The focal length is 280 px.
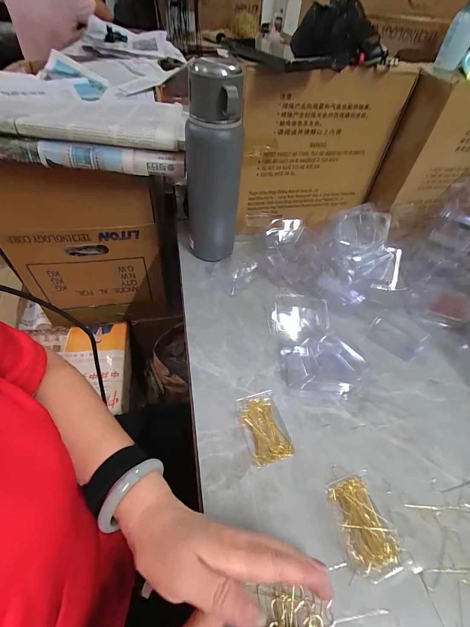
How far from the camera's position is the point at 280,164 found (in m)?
0.507

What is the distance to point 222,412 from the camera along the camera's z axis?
13.73 inches

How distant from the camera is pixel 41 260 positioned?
64.0cm

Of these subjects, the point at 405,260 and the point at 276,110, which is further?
the point at 405,260

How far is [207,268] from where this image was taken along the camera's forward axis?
1.721ft

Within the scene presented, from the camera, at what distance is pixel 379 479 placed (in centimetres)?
31.1

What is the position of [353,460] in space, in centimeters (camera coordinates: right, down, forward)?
(13.4, 16.7, 32.1)

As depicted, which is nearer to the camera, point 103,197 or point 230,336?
point 230,336

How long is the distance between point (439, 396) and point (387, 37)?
0.692 metres

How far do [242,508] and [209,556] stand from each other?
8.9 centimetres

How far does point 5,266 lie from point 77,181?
1.595 m

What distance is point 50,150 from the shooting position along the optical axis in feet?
1.364

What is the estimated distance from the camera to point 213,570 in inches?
7.80

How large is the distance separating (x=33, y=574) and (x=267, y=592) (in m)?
0.184

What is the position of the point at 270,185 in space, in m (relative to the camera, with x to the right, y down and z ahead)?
(0.067, -0.240, 0.534)

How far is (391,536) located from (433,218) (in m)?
0.579

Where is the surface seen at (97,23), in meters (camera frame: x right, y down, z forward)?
(-0.578, -1.217, 1.189)

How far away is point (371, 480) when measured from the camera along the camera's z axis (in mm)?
308

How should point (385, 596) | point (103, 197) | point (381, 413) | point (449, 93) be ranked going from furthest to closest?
1. point (103, 197)
2. point (449, 93)
3. point (381, 413)
4. point (385, 596)

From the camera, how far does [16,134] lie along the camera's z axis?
1.340 feet

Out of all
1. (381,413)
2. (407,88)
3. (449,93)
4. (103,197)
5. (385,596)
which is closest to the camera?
(385,596)

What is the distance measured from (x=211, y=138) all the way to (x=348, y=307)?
0.329 meters

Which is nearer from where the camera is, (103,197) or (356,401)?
(356,401)
